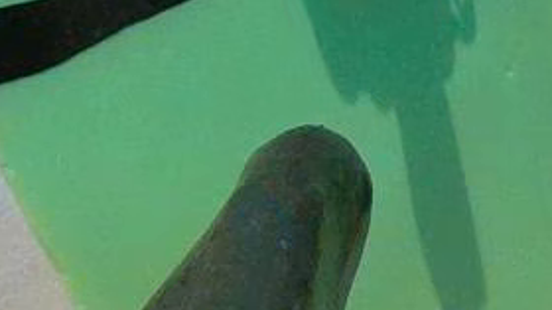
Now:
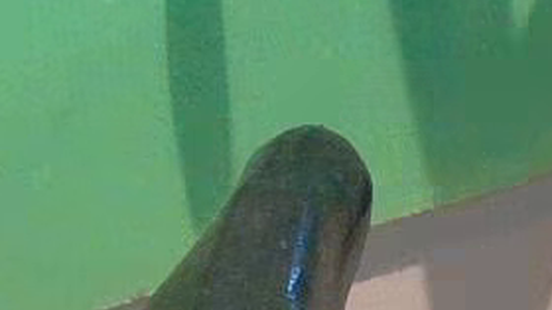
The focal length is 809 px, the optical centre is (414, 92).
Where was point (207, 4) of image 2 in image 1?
[443, 149]
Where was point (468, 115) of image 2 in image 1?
out of view
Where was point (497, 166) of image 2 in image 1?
out of view
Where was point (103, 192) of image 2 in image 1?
out of view
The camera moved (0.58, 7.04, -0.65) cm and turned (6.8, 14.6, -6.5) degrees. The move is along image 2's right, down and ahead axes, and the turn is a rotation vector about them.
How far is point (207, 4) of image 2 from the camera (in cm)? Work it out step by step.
Match in image 1: (443, 149)
Lens distortion: small
Corrected for the turn = (443, 149) rotated by (-6.8, -14.6, 6.5) degrees = (220, 241)
Shift in y = 241 − 4 = 237 px
Pixels from centre = 241 − 92 = 149 px
Depth = (focal length × move down − pixels from centre × move ahead) / shift = (809 × 7.04 − 149 × (-0.65)) / 237 = (5695.36 − (-96.85)) / 237 = 5792.21 / 237 = 24.4 cm
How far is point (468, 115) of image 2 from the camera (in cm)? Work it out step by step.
Match in image 1: out of view, so can't triangulate
Depth ≈ 33.4 cm
